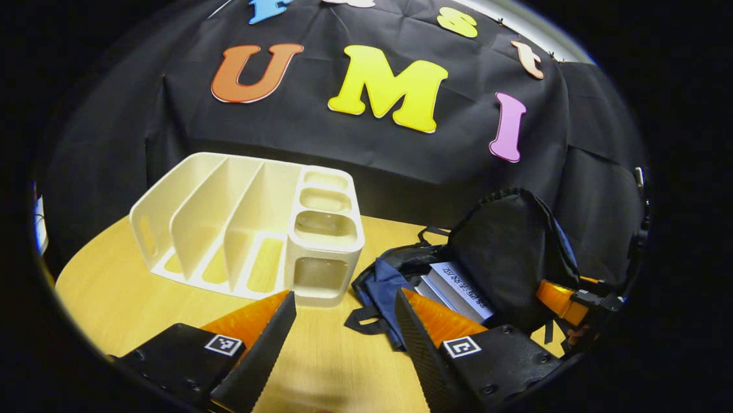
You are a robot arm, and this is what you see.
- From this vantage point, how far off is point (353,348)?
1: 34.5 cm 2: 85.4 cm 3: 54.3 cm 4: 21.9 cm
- 4
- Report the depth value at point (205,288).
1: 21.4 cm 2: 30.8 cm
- 1
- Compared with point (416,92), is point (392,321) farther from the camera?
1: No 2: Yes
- 1
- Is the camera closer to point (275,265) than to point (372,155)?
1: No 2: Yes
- 2
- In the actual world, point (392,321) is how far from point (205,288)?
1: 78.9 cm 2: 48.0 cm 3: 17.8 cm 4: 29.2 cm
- 4
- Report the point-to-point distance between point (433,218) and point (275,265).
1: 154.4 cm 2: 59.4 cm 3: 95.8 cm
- 2
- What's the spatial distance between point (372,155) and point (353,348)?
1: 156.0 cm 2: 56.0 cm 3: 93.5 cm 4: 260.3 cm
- 2
